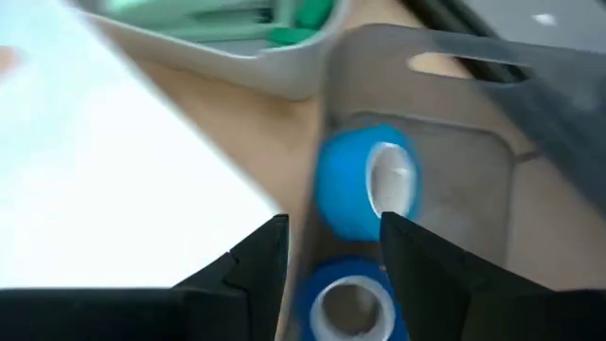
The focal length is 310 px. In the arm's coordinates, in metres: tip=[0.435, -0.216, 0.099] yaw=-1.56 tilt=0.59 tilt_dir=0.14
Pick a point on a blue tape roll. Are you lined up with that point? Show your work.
Blue tape roll: at (369, 171)
Where the gripper would land: (332, 231)
Error right in the image ≈ 0.021 m
Error up in the image ≈ 0.032 m
Image right, in the arm's axes = (cos(yaw), sin(yaw)) = (cos(-1.56), sin(-1.56)) = (0.011, -1.000)
Image up, in the arm's axes = (-sin(yaw), cos(yaw)) = (1.000, 0.011)
Move = error right × image right + error up × image up = 0.021 × (0.011, -1.000) + 0.032 × (1.000, 0.011) = (0.032, -0.021) m
Target = tip + move = (0.435, -0.216) + (0.032, -0.021) = (0.467, -0.237) m
Length of the move = √(0.032² + (-0.021)²) = 0.038 m
Lined up (within 0.02 m)? 0.038 ≥ 0.02, so no
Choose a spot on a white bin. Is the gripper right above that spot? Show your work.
White bin: at (280, 71)
Where the gripper would land: (332, 231)
Error right in the image ≈ -0.026 m
Error up in the image ≈ 0.083 m
Image right, in the arm's axes = (cos(yaw), sin(yaw)) = (cos(-1.56), sin(-1.56)) = (0.011, -1.000)
Image up, in the arm's axes = (-sin(yaw), cos(yaw)) = (1.000, 0.011)
Move = error right × image right + error up × image up = -0.026 × (0.011, -1.000) + 0.083 × (1.000, 0.011) = (0.083, 0.027) m
Target = tip + move = (0.435, -0.216) + (0.083, 0.027) = (0.518, -0.189) m
Length of the move = √(0.083² + 0.027²) = 0.087 m
Lined up (within 0.02 m)? 0.087 ≥ 0.02, so no
